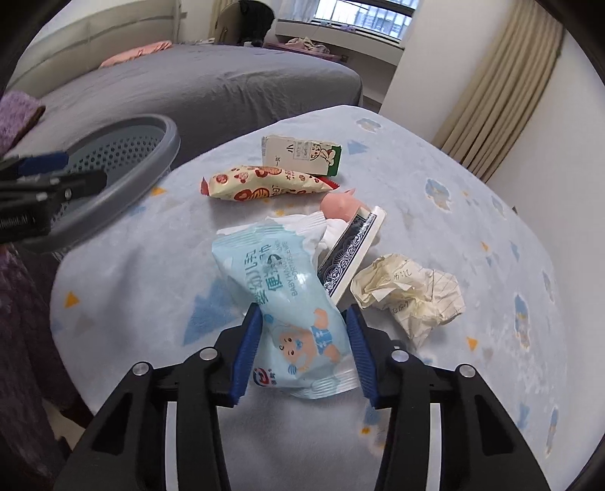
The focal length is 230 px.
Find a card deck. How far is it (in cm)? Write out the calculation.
Pixel: (351, 253)
Opposite edges: (336, 243), (363, 259)
Size in pixels = sqrt((363 - 336)**2 + (259 - 243)**2) = 31 px
Physical size ~ 2.1 cm
Distance = focal length * physical size / size in pixels = 230 * 2.1 / 31 = 15.6 cm
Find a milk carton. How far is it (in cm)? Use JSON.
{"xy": [298, 154], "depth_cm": 22.2}
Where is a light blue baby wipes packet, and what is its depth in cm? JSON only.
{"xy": [280, 294], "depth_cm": 11.3}
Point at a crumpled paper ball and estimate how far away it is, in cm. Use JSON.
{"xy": [408, 294], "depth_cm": 15.2}
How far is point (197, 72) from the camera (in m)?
0.41
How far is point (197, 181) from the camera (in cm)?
21.0
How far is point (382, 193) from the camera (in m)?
0.27
